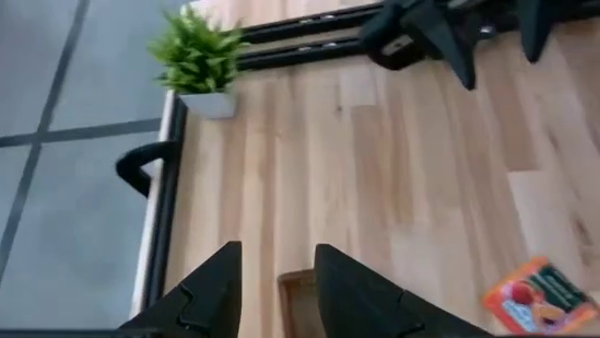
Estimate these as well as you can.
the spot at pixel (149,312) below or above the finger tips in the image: below
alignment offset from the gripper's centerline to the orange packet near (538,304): right: 264 mm / down: 155 mm
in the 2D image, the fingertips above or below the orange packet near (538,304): above
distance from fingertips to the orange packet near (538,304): 359 mm
